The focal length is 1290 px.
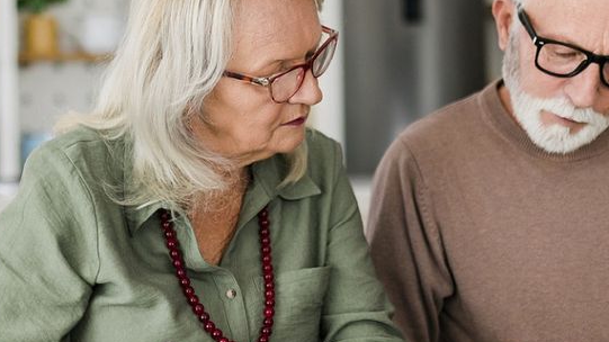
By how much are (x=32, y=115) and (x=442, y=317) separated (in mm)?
3766

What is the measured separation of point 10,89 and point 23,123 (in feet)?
1.28

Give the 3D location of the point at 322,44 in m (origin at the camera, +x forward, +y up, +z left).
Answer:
(1.61, 0.16, -0.02)

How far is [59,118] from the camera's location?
1.72 metres

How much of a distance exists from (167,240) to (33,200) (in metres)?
0.17

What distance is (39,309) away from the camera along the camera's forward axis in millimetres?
1444

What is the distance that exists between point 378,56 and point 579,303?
3724 mm

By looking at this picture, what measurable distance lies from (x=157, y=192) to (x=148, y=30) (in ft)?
0.65

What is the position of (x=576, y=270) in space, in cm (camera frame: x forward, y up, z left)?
(191, -15, -40)

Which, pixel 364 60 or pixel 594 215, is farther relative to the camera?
pixel 364 60

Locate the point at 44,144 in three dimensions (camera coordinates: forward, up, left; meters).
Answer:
(1.58, 0.03, 0.32)

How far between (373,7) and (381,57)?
0.71 feet

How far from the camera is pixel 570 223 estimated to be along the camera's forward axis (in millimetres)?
1929

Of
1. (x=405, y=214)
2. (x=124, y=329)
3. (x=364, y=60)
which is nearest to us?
(x=124, y=329)

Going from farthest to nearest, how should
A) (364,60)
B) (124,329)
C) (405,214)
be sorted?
(364,60) > (405,214) > (124,329)

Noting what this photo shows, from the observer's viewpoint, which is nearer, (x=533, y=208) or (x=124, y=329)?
(x=124, y=329)

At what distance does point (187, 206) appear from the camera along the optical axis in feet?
5.17

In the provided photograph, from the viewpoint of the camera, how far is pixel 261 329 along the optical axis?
1.57 meters

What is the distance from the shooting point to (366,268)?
5.54 feet

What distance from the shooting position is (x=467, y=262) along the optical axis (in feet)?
6.29

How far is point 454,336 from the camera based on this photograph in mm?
1948

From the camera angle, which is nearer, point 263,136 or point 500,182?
point 263,136

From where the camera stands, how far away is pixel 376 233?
1.93m
